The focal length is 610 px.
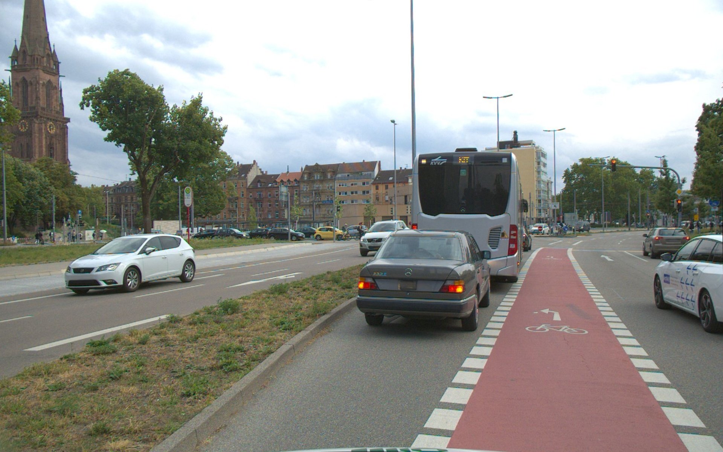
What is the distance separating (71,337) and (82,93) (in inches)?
1334

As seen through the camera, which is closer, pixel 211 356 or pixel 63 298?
pixel 211 356

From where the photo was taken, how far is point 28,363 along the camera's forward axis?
23.3 ft

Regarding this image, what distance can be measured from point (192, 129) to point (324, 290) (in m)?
29.9

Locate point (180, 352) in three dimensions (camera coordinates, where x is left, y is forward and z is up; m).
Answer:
(2.10, 6.85, -1.40)

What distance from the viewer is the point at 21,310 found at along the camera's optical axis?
12.9 metres

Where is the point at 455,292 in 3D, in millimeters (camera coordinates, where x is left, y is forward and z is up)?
(-1166, 8062, -884)

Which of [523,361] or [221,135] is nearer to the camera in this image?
[523,361]

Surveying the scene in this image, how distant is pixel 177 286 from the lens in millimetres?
17142

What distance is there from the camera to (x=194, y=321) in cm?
906

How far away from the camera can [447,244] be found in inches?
365

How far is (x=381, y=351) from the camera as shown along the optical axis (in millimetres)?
7504

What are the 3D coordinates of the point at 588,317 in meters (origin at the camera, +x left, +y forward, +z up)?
(-3.79, 10.43, -1.55)

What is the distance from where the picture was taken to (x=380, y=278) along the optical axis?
8.46 metres

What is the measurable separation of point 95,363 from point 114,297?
8947 mm

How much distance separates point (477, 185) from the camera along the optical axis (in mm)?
14190

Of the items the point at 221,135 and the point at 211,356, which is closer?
the point at 211,356

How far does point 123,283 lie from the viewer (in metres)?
16.0

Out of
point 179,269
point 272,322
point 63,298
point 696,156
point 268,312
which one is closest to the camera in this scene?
point 272,322

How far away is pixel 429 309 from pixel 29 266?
855 inches

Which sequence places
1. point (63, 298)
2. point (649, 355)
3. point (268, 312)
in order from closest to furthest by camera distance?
point (649, 355) → point (268, 312) → point (63, 298)

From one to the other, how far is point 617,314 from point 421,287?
14.9 feet

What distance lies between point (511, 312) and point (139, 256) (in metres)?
10.3
